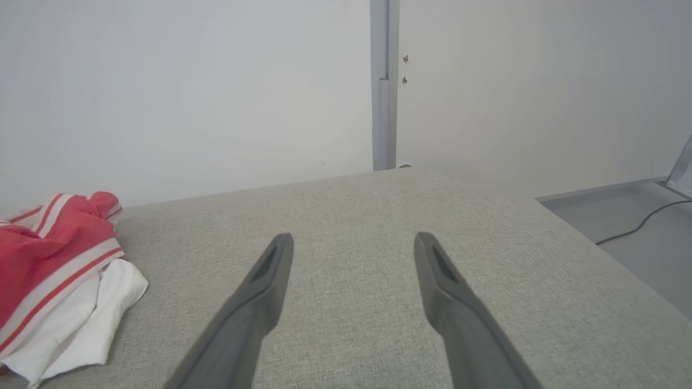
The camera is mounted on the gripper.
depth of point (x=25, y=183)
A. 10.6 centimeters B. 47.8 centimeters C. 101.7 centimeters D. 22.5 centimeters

B.

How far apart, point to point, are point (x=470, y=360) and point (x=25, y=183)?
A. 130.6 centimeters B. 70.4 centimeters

B.

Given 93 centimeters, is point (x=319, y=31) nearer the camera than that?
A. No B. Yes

B.

